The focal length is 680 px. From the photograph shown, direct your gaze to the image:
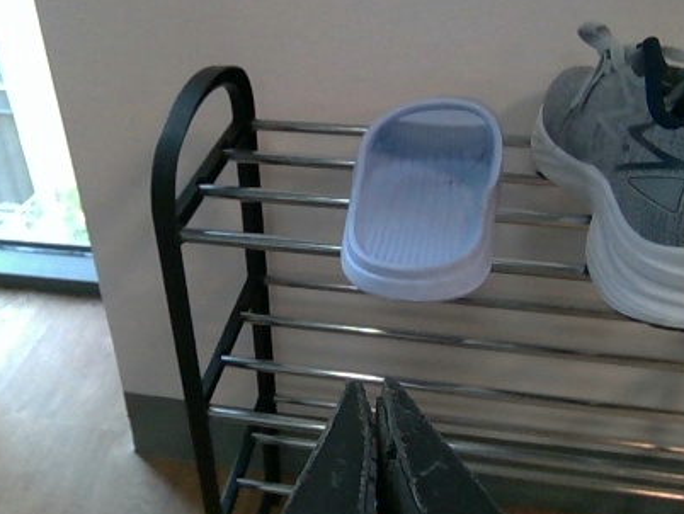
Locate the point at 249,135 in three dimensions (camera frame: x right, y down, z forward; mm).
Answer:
(-76, -99, 551)

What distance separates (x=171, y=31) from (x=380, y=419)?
0.539 metres

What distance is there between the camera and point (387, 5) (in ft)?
1.725

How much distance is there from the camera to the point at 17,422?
3.147ft

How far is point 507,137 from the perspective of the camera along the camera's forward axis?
53.6cm

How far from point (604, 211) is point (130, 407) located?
0.684m

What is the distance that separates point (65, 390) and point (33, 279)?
0.299m

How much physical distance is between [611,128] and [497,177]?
0.069 metres

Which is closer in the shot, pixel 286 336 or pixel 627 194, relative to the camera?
pixel 627 194

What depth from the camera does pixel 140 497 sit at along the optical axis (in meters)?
0.857

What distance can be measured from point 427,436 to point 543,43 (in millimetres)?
503

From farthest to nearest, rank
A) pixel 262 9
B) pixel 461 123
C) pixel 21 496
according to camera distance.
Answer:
pixel 21 496 > pixel 262 9 > pixel 461 123

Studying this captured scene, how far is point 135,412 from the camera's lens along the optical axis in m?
0.868

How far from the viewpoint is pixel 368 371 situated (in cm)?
74.3

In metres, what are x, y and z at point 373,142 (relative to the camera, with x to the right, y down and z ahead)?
(0.021, -0.077, 0.453)

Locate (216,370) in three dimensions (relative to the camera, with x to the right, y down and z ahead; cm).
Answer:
(-10.1, 9.1, 54.5)

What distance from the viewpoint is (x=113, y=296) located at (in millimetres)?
749

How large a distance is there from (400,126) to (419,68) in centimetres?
11.0

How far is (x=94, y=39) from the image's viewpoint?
57.6 cm

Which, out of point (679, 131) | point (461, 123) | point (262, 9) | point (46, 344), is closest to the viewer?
point (679, 131)

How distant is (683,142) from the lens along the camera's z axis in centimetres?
30.9

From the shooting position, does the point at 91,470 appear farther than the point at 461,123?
Yes

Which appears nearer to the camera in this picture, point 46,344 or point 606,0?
point 606,0
